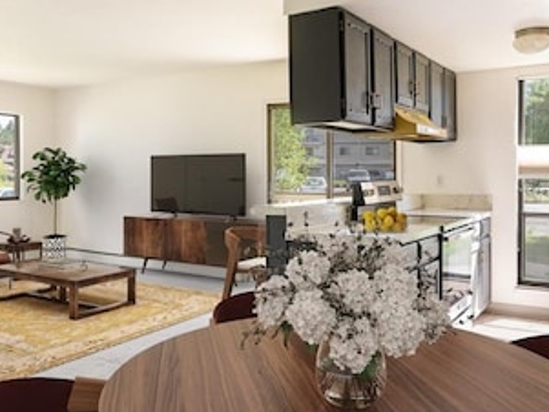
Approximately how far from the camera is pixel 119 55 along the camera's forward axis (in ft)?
20.5

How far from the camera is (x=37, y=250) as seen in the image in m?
7.51

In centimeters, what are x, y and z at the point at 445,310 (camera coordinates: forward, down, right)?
(136, 25, 41)

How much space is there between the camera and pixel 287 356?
1.67 metres

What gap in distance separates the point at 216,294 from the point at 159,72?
303 cm

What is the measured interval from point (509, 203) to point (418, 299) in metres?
4.27

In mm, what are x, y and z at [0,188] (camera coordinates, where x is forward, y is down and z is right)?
(7774, -239, -3707)

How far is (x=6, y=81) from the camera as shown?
25.4 feet

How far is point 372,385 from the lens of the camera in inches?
51.1

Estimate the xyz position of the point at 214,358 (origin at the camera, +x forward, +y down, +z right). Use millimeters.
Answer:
(1639, 433, -171)

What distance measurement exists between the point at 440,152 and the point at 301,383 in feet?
14.5

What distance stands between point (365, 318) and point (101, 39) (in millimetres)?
5005

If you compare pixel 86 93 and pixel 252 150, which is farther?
pixel 86 93

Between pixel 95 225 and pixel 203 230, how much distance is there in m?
2.37

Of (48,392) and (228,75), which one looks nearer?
(48,392)

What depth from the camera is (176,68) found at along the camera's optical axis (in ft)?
23.2

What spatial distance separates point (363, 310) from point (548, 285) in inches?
178

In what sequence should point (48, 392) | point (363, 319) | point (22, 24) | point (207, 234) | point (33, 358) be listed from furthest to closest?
point (207, 234) → point (22, 24) → point (33, 358) → point (48, 392) → point (363, 319)

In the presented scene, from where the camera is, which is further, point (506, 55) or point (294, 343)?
point (506, 55)

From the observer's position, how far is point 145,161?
7.84 metres

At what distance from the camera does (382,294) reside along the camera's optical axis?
1229 mm

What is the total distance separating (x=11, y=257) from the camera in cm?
709

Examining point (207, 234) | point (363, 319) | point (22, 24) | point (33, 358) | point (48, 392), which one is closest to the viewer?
point (363, 319)
